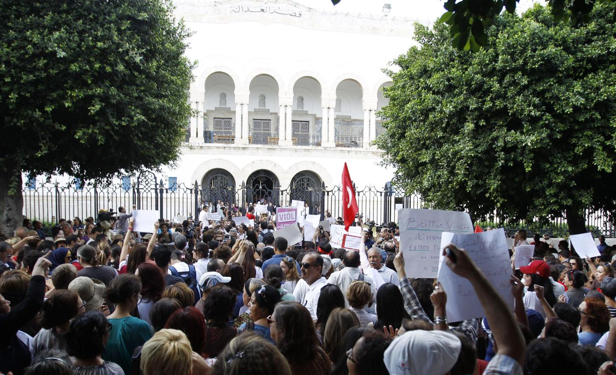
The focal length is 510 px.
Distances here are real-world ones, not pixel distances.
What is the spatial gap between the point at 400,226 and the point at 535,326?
5.11 ft

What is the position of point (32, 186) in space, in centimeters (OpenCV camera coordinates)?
(-931, -3, 1688)

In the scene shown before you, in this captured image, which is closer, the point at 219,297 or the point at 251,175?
the point at 219,297

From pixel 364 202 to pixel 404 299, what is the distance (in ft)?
95.7

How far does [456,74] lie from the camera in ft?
44.1

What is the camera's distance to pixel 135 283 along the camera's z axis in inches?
166

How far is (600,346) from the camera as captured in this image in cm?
416

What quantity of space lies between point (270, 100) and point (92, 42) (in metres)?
26.3

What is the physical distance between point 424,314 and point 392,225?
13.4m

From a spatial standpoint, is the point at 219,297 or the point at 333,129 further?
the point at 333,129

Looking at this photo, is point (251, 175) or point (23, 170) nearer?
point (23, 170)

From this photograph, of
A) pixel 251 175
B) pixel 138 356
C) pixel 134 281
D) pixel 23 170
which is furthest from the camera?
pixel 251 175

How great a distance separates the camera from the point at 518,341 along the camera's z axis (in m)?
2.12

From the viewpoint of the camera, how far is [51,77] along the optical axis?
1230 centimetres

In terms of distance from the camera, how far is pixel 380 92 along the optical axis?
39.1 m

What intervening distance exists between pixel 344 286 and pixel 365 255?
1.07 meters

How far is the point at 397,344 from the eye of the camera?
83.0 inches

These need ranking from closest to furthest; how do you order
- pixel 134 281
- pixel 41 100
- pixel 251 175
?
pixel 134 281 → pixel 41 100 → pixel 251 175

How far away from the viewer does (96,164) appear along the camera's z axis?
15146mm

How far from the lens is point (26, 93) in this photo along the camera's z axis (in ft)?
38.5

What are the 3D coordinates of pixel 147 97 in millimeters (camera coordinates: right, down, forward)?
(-4373, -2459, 13714)

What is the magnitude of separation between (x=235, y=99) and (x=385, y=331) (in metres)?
30.4

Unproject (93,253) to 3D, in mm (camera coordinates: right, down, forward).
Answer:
(-2565, 793, 5998)
